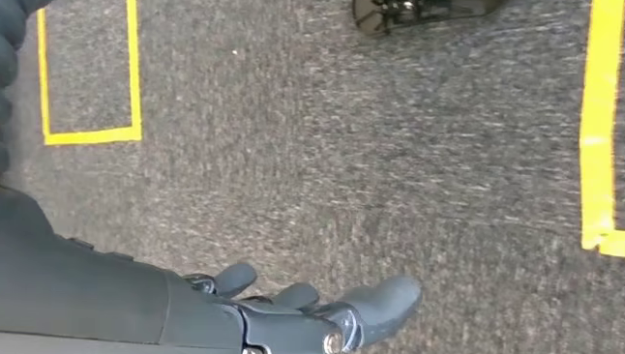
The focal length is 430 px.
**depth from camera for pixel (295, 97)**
94.4cm.

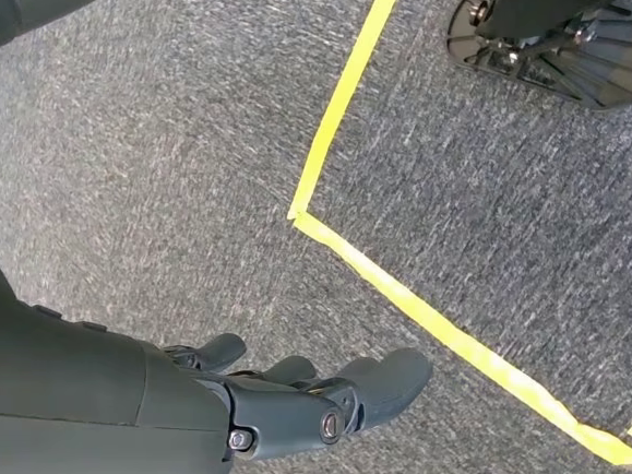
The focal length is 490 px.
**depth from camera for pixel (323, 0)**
90.1cm.

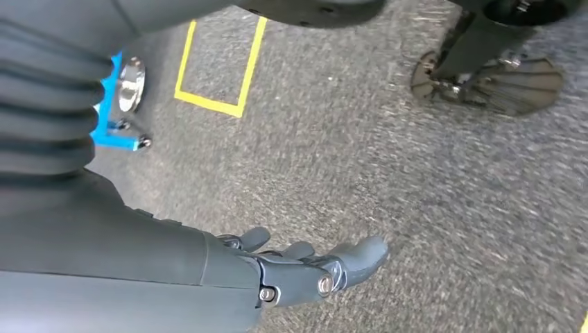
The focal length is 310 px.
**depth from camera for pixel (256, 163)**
113.9cm.

